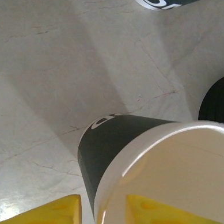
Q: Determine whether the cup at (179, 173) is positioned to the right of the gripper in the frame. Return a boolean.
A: True
